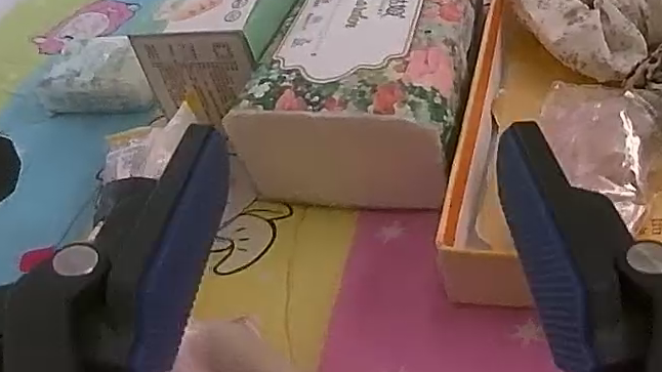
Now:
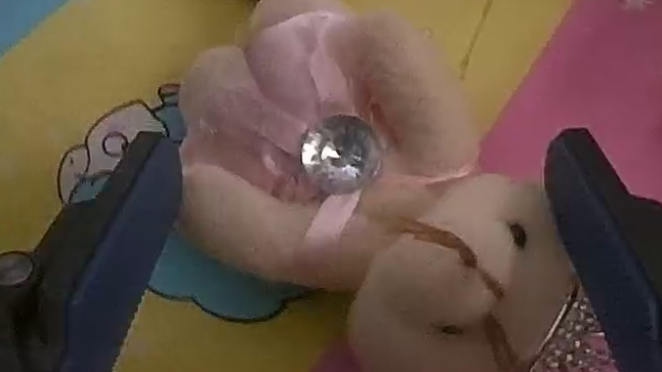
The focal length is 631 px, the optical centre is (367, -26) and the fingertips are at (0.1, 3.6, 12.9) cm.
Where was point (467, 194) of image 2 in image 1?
out of view
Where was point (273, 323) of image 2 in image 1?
out of view
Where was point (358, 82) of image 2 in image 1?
out of view
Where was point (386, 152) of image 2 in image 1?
out of view
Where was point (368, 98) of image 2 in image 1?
out of view
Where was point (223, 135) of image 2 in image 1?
out of view
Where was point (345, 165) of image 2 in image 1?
out of view
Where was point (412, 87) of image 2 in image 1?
[243, 367]
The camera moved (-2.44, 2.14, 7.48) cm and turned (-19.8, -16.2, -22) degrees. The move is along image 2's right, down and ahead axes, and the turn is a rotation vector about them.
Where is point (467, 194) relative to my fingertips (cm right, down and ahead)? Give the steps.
Same point in image 1: out of view, so can't triangulate
Estimated depth ≈ 10.4 cm
Right of the camera ≈ 1.7 cm
Down from the camera ≈ 3.8 cm
From the fingertips = (right, down, depth) - fingertips = (1.7, 3.8, 10.4) - (0.1, 3.6, 12.9) = (1.6, 0.2, -2.5) cm
Between the fingers? yes
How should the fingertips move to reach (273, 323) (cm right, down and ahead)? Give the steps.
Same point in image 1: out of view, so can't triangulate
Estimated depth ≈ 11.6 cm
Right of the camera ≈ -2.0 cm
Down from the camera ≈ 7.3 cm
From the fingertips = (right, down, depth) - fingertips = (-2.0, 7.3, 11.6) - (0.1, 3.6, 12.9) = (-2.1, 3.7, -1.3) cm
Between the fingers? no
